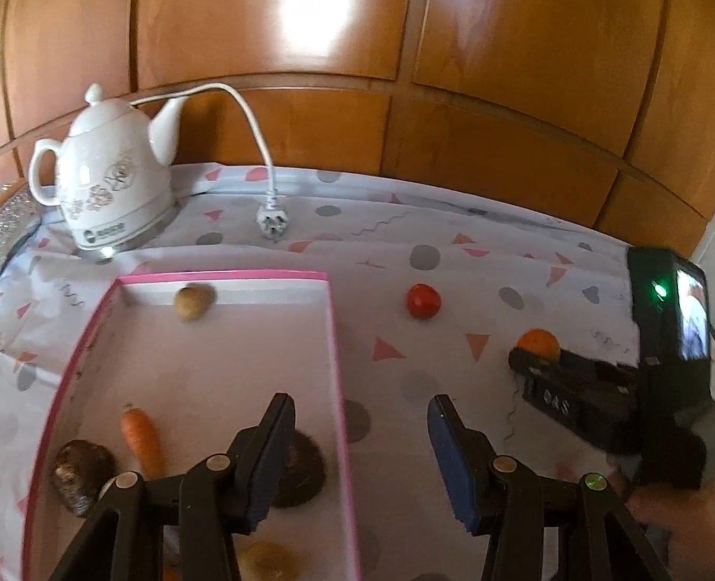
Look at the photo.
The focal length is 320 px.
<question>how far away is point (x=300, y=578) from the camera in this shot
Give it in cm. A rough figure will do. Answer in JSON.</question>
<answer>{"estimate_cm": 11}</answer>
<question>Depth estimate for point (x=177, y=261), please. Give it in cm. A rough figure will do. Answer in JSON.</question>
<answer>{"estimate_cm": 26}</answer>
<question>depth of point (x=365, y=526)
Give it in cm. A rough figure will do. Answer in JSON.</question>
<answer>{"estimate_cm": 14}</answer>
<question>closer one? point (x=474, y=472) / point (x=540, y=219)
Answer in JSON.</question>
<answer>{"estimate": "point (x=474, y=472)"}</answer>
